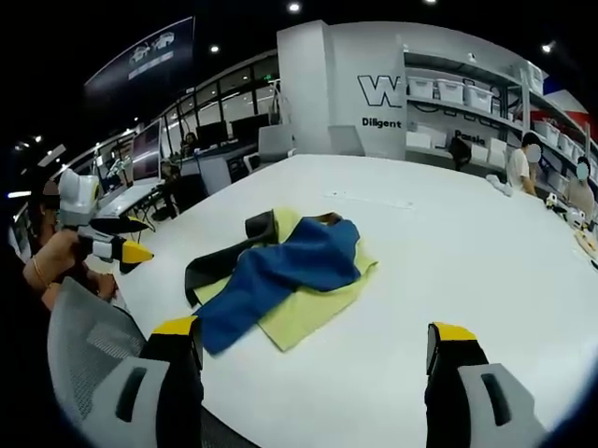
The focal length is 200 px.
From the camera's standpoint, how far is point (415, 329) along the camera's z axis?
0.695 ft

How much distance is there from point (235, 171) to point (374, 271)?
2206 millimetres

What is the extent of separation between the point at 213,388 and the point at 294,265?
8.65 inches

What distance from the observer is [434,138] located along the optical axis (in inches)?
68.05

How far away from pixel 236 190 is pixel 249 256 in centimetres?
50.4

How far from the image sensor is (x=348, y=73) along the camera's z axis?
195.6 cm

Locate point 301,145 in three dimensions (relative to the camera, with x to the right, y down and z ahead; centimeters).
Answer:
(-11.9, -121.6, 249.8)

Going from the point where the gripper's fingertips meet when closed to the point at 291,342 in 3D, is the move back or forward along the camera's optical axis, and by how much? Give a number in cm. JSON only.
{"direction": "forward", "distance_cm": 9.0}

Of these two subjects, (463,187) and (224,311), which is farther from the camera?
(463,187)

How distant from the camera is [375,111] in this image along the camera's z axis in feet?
7.016

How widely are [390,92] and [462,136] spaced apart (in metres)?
1.113

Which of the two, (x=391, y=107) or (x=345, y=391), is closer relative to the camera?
(x=345, y=391)

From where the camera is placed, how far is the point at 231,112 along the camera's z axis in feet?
11.165

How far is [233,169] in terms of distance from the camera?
82.06 inches

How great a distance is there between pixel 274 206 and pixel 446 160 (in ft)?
7.205

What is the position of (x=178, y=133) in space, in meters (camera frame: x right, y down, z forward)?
(-3.779, -2.922, 4.202)

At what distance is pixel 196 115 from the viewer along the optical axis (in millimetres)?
3738

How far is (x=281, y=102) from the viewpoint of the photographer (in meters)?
2.176

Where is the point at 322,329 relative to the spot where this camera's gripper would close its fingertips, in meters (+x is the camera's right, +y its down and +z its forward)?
(0.005, 0.068, 0.104)

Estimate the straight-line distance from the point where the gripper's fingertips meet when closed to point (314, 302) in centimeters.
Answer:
14.6

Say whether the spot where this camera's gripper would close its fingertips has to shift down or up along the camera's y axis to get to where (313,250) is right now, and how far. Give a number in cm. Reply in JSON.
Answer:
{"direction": "up", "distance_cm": 3.0}

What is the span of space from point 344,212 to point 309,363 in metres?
0.372

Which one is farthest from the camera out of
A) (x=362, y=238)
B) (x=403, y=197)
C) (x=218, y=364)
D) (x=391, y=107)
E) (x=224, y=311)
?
(x=391, y=107)

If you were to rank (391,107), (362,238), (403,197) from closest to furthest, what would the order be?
1. (362,238)
2. (403,197)
3. (391,107)

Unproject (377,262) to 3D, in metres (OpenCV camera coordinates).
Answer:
(0.114, 0.048, 0.317)

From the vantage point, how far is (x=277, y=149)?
2.232m

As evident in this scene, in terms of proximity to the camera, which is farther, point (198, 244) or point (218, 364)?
point (198, 244)
